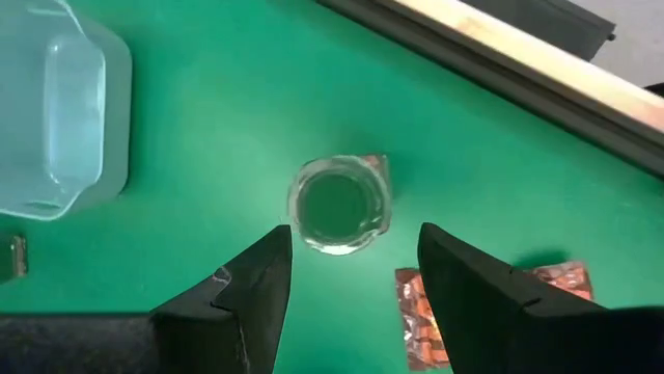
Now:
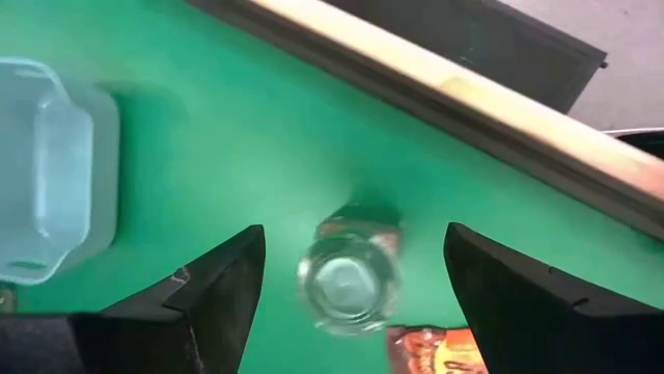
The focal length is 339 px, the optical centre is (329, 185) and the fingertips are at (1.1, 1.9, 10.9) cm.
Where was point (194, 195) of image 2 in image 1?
[203, 144]
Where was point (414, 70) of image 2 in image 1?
[430, 11]
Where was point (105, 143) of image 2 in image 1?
[118, 86]
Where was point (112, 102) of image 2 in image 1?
[125, 45]
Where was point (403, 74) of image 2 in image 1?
[419, 14]
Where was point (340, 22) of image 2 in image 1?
out of view
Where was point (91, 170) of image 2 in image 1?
[104, 116]
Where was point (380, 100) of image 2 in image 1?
[394, 41]
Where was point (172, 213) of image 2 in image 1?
[182, 162]
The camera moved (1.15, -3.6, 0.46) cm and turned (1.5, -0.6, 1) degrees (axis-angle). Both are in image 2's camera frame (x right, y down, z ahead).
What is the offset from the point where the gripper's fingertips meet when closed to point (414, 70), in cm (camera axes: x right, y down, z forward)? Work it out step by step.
Same point in image 1: (430, 11)
Lens distortion: small
With the camera's turn undone = (430, 11) rotated by (-1.5, 0.6, -1) degrees = (430, 20)
Parallax in y = 20 - 70 = -50 px
Pixels from centre = 20 - 185 = -165 px
Depth = (focal length · move down - pixels from centre · move ahead) / parallax = (339 · (-3.6) - (-165) · 0.46) / (-50) = (-1220.4 - (-75.9)) / (-50) = -1144.5 / (-50) = 22.9 cm
Right of the camera = (x - centre x) · depth / focal length = (414 - 329) · 22.9 / 339 = 5.7 cm
Down from the camera = (y - centre y) · depth / focal length = (70 - 185) · 22.9 / 339 = -7.8 cm
From the fingertips = (right, down, depth) - fingertips = (5.7, -7.8, 22.9) - (1.1, 1.9, 10.9) = (4.6, -9.7, 12.0) cm
If I closed now, would that point be between the fingertips? no
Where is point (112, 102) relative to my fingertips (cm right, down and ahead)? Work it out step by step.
Same point in image 1: (125, 45)
Lens distortion: small
With the camera's turn undone = (125, 45) rotated by (-1.5, 0.6, -1) degrees = (130, 60)
Parallax in y = 60 - 102 = -42 px
Pixels from centre = 60 - 185 = -125 px
Depth = (focal length · move down - pixels from centre · move ahead) / parallax = (339 · (-3.6) - (-125) · 0.46) / (-42) = (-1220.4 - (-57.5)) / (-42) = -1162.9 / (-42) = 27.7 cm
Right of the camera ≈ -18.0 cm
Down from the camera ≈ -6.8 cm
From the fingertips = (right, down, depth) - fingertips = (-18.0, -6.8, 27.7) - (1.1, 1.9, 10.9) = (-19.1, -8.7, 16.8) cm
If I closed now, would that point be between the fingertips? no
